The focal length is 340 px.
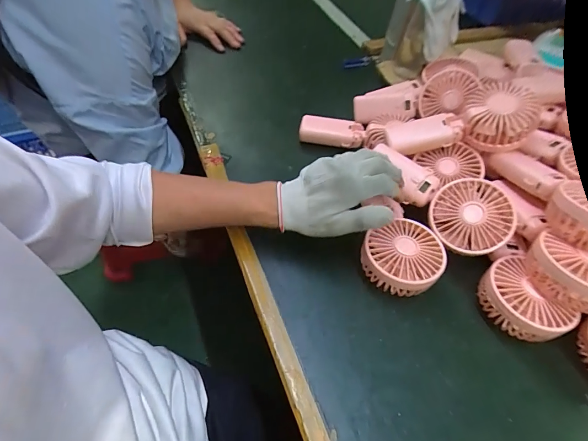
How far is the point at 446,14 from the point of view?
0.503m

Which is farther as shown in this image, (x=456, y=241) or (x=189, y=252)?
(x=189, y=252)

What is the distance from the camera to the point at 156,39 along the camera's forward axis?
1.881 feet

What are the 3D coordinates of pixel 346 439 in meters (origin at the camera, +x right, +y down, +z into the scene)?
(0.046, 0.195, 0.303)

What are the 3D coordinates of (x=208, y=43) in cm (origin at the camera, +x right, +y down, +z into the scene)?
(-18.2, -37.6, 72.5)

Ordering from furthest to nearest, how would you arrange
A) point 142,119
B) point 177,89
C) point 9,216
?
1. point 177,89
2. point 142,119
3. point 9,216

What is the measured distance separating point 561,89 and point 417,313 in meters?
0.388

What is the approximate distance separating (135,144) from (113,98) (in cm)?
8.8

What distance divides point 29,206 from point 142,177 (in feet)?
0.370

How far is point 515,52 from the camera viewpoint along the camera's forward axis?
590mm

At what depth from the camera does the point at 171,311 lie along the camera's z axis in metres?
1.112

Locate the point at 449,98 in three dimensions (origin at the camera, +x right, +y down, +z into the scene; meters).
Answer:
(0.228, -0.179, 0.499)

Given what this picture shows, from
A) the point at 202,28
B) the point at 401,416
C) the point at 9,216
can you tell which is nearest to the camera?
the point at 9,216

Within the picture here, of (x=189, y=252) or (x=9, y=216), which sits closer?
(x=9, y=216)

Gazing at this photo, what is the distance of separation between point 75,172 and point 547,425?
0.505 metres

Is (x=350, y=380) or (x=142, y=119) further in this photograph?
(x=142, y=119)

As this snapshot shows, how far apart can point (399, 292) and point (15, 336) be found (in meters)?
0.339

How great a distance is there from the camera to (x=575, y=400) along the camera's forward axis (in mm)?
335

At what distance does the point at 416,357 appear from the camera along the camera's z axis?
35.3 centimetres

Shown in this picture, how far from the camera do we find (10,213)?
10.20 inches

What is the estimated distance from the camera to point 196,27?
747mm

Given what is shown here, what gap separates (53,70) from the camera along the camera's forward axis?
1.536ft

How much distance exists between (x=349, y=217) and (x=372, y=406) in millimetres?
182
